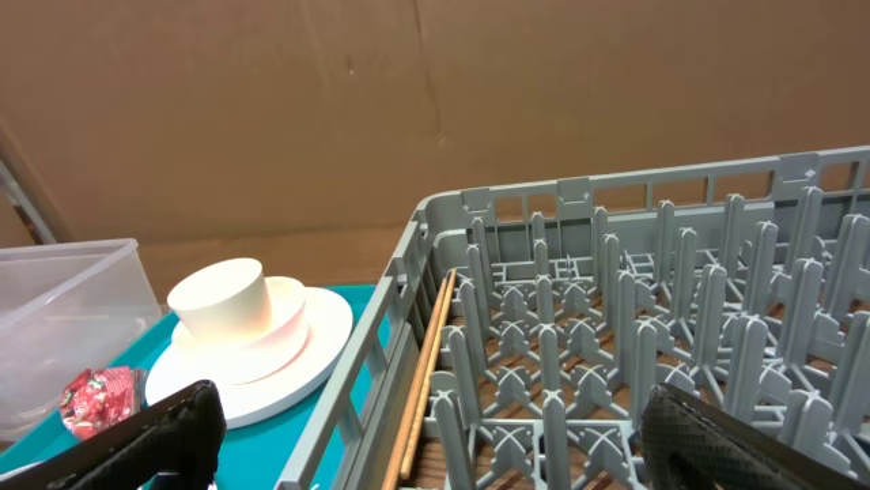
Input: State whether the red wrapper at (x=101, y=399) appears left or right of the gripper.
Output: left
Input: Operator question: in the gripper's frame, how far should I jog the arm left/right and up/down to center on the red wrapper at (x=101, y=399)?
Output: 11.2 inches left; 8.1 inches down
